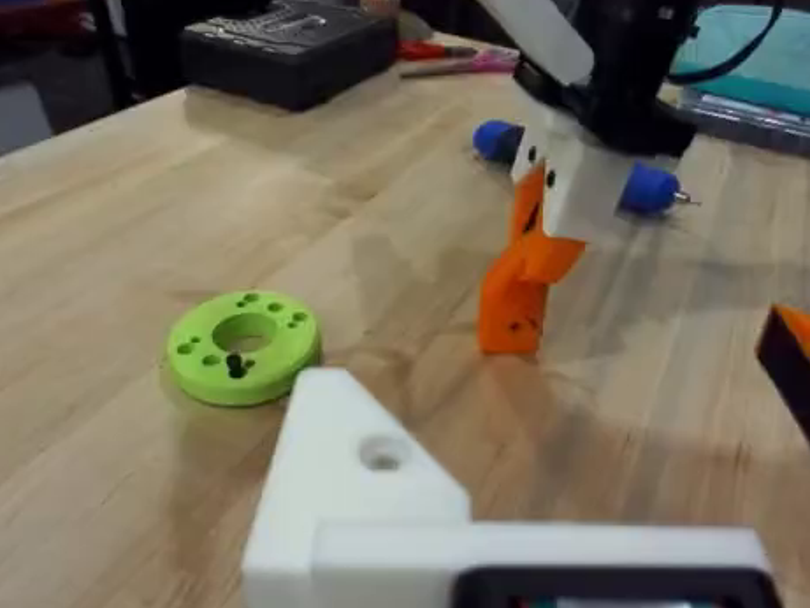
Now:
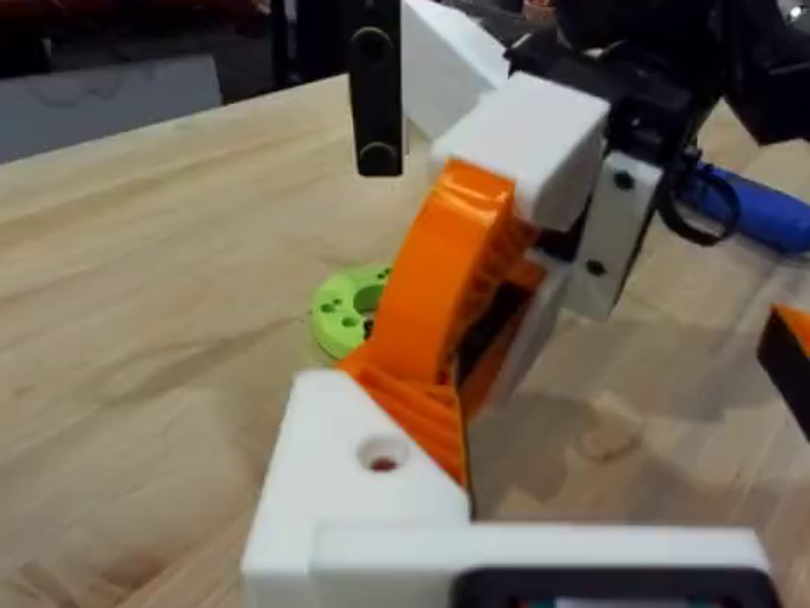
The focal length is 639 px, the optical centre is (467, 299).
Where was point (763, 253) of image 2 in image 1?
[624, 216]
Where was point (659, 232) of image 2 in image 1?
hidden
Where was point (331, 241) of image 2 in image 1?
[183, 274]
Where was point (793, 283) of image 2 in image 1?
[655, 241]
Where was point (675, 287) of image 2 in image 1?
hidden
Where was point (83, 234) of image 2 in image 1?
out of view
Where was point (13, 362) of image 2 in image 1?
out of view
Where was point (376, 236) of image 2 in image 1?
[234, 260]
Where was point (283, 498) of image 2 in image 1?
on the gripper
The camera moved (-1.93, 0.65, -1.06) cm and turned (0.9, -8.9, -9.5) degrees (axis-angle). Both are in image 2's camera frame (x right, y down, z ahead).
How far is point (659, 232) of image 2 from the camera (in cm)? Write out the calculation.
Same point in image 1: hidden, so can't triangulate
Depth by eye ≈ 57.7 cm
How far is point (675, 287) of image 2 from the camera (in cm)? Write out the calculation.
Same point in image 1: hidden, so can't triangulate
Depth by eye ≈ 51.1 cm
